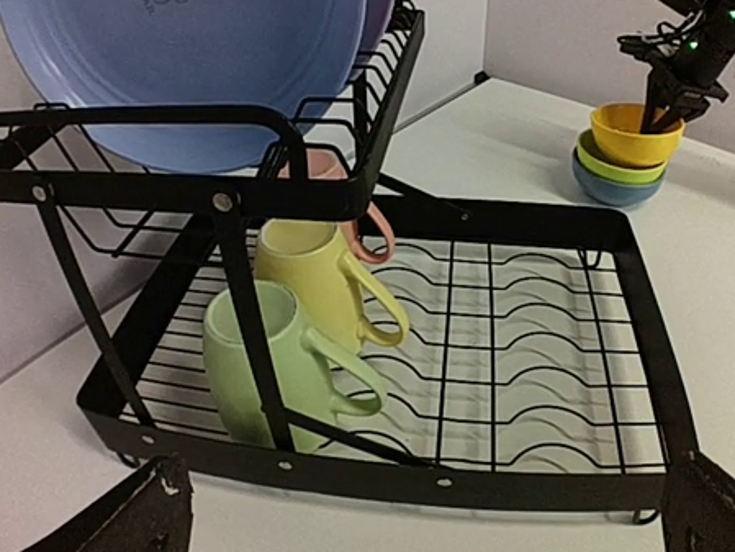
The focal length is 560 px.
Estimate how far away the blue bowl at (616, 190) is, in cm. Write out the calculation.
Physical size ≈ 9.8 cm
Opposite edges: (573, 172), (652, 194)
Apparent size = √((652 − 573)² + (194 − 172)²) = 82 px
Depth = focal length × physical size / apparent size = 560 × 9.8 / 82 = 66.9 cm
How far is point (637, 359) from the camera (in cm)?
44.2
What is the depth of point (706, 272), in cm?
54.2
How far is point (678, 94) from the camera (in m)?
0.560
